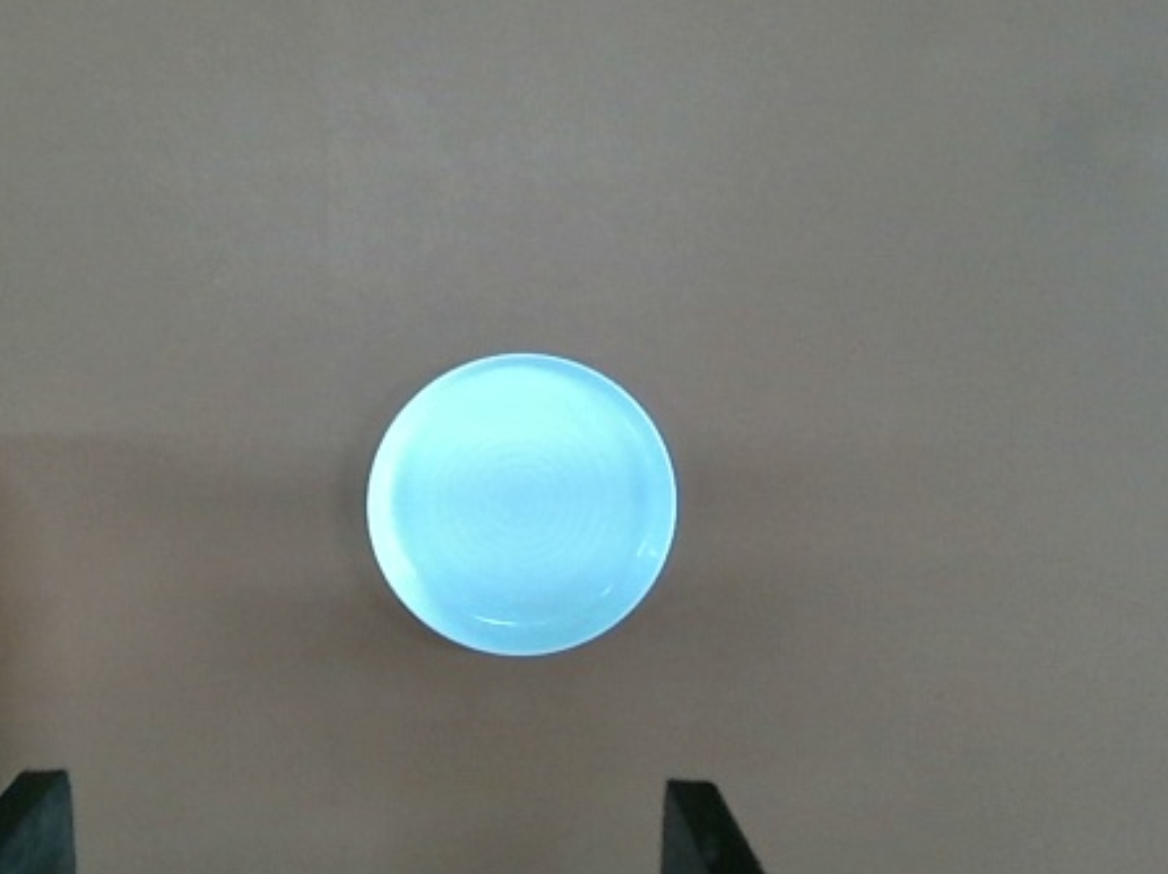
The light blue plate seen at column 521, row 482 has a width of 18.1 cm.
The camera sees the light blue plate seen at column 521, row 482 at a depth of 61.0 cm.
